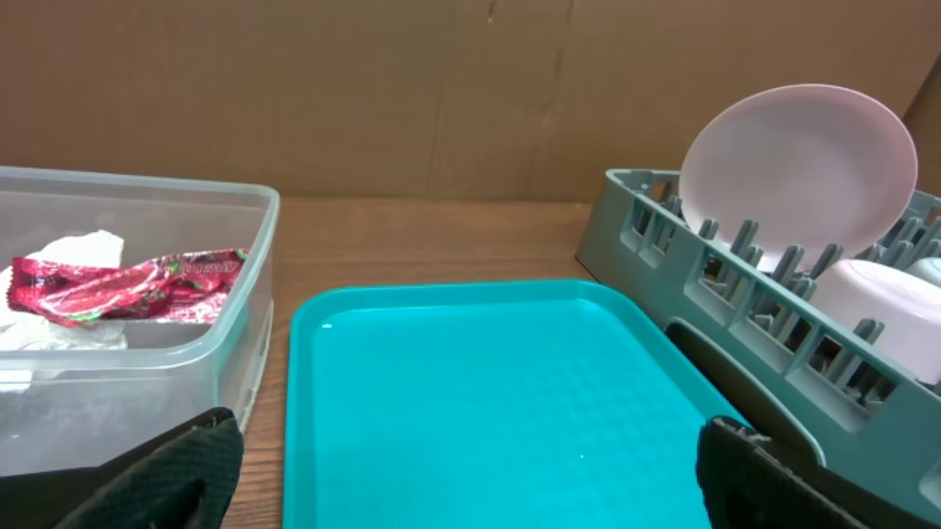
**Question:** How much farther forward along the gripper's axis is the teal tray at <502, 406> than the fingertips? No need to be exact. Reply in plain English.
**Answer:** 19 centimeters.

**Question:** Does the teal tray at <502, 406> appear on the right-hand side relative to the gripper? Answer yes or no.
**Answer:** yes

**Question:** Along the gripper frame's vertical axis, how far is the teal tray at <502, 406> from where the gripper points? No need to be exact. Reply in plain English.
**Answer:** Move the gripper 16 centimeters down.

